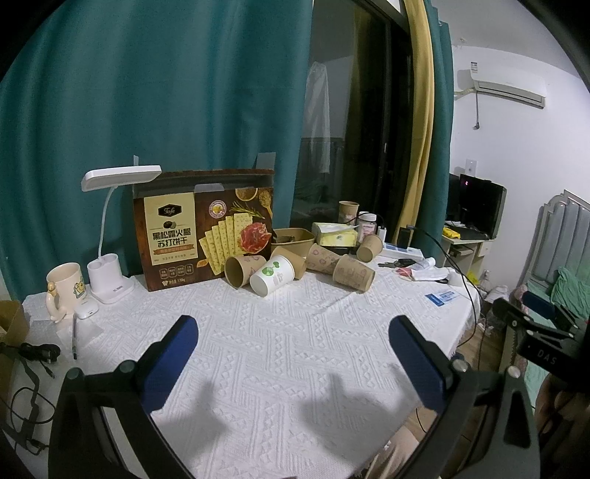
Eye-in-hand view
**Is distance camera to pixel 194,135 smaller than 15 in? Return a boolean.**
False

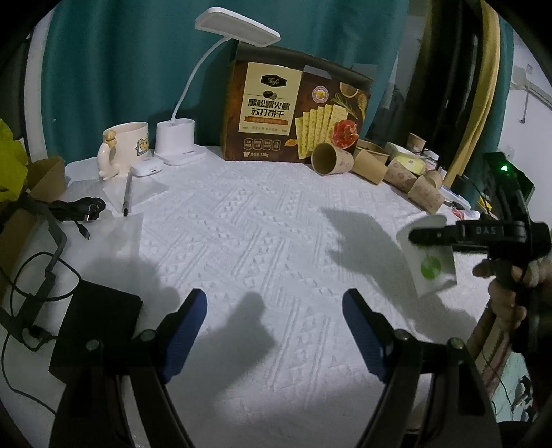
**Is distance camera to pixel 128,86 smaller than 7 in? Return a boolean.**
False

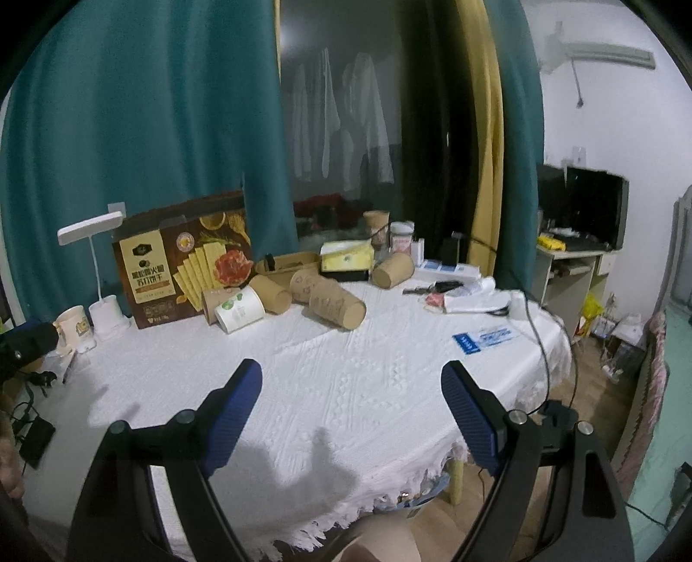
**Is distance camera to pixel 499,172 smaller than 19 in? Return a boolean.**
False

